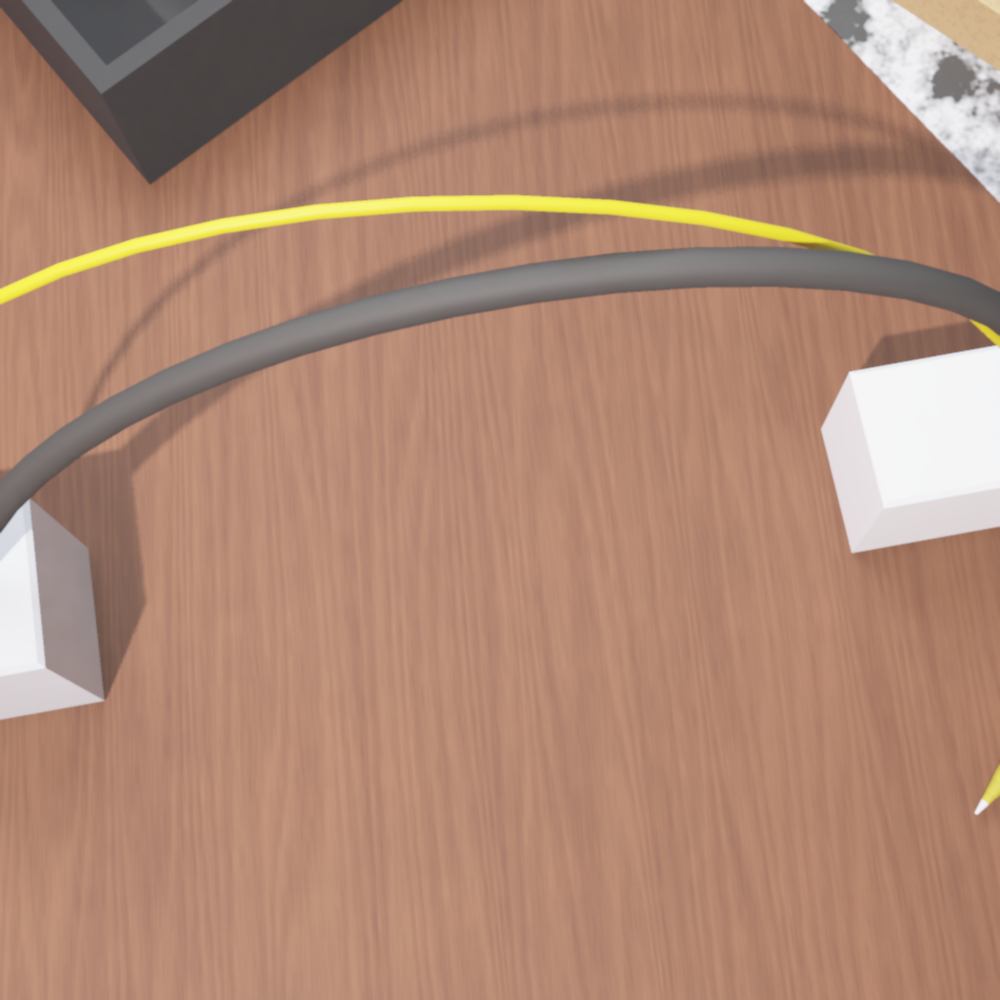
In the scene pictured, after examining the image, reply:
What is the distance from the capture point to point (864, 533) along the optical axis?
23.54 inches

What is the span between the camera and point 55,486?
25.44 inches

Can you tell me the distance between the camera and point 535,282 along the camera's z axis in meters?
0.413

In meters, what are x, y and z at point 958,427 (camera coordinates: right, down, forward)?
(0.165, -0.026, 0.567)

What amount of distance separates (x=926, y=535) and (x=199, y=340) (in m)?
0.307

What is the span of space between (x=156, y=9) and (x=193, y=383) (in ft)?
1.042

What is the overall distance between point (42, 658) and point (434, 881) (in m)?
0.168

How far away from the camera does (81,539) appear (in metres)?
0.640

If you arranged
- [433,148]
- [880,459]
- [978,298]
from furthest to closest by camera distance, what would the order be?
[433,148], [880,459], [978,298]

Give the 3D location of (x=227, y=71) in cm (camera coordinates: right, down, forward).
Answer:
(-11.3, -17.7, 65.4)

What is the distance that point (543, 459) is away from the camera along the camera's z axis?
642 millimetres

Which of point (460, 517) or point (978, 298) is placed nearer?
point (978, 298)

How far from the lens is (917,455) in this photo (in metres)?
0.565

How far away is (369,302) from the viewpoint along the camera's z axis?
426mm

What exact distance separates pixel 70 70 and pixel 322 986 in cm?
37.7

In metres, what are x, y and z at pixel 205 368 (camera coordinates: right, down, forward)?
(-0.084, -0.037, 0.448)

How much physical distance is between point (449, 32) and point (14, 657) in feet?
1.098

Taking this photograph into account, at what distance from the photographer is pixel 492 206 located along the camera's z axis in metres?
0.399

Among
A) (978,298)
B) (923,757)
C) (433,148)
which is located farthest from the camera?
(433,148)

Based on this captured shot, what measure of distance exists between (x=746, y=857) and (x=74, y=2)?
18.42 inches

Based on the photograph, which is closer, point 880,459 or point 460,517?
point 880,459

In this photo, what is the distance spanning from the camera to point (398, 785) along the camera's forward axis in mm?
608
